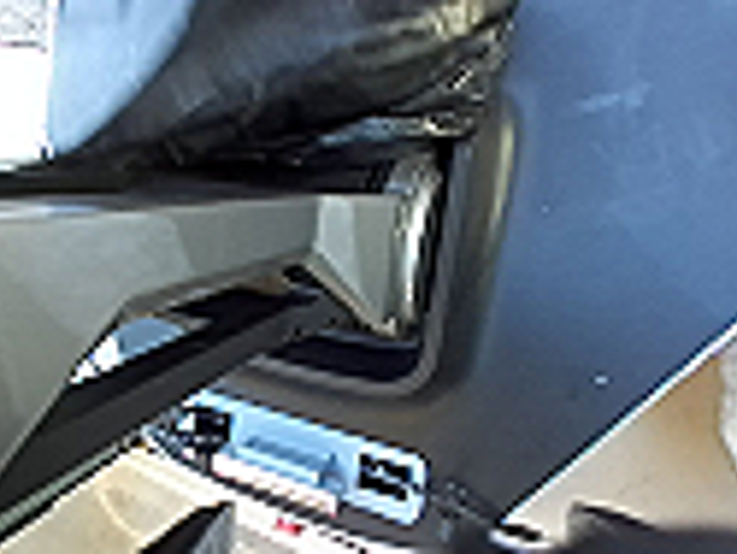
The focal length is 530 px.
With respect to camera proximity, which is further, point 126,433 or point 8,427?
point 126,433

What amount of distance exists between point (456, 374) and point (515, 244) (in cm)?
9.8

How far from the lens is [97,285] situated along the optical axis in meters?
0.125

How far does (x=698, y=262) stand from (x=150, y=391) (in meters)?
0.333

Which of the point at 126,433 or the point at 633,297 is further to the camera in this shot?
the point at 633,297

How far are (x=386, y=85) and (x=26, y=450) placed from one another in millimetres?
236

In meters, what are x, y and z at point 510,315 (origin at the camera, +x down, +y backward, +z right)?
(0.026, -0.370, 0.095)

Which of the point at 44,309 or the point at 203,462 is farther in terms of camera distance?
the point at 203,462

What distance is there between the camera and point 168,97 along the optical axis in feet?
0.777

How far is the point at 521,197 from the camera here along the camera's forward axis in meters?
0.368

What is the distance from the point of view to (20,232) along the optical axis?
0.351 feet

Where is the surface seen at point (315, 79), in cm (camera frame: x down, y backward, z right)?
(-9.6, -25.6, -2.6)

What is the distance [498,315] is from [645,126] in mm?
151

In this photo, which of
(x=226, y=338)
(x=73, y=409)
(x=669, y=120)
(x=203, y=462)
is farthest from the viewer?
(x=203, y=462)

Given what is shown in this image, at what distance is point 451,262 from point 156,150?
0.194 metres

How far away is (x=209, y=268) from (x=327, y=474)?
12.06 inches

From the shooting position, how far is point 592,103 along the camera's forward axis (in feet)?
1.181

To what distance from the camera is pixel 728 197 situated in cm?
34.6

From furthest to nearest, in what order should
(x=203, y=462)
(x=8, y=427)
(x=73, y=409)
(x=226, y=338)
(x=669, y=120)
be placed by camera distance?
(x=203, y=462), (x=669, y=120), (x=226, y=338), (x=73, y=409), (x=8, y=427)

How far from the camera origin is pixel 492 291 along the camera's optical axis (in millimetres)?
371

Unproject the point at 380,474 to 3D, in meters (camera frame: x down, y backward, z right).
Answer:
(0.153, -0.413, 0.008)

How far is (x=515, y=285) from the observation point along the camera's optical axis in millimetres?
368

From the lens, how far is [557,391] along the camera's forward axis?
0.370m
